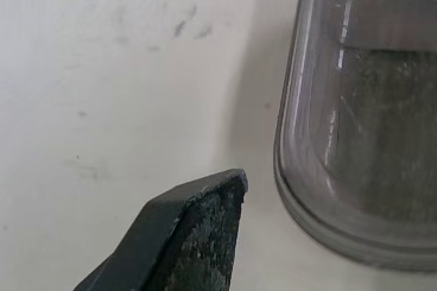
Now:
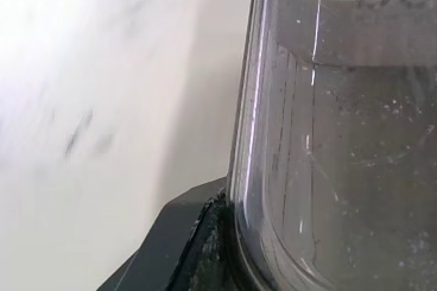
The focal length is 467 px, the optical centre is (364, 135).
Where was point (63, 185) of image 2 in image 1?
[172, 60]
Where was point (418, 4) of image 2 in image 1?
moved
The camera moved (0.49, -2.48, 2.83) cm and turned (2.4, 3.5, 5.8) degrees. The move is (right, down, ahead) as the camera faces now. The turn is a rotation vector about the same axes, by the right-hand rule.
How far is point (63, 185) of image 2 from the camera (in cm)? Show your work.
Same point in image 1: (172, 60)
Lens distortion: too large to triangulate
Estimated depth ~ 12.1 cm
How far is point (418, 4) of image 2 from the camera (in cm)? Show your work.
Same point in image 1: it moved, so can't triangulate
Estimated depth ~ 8.7 cm
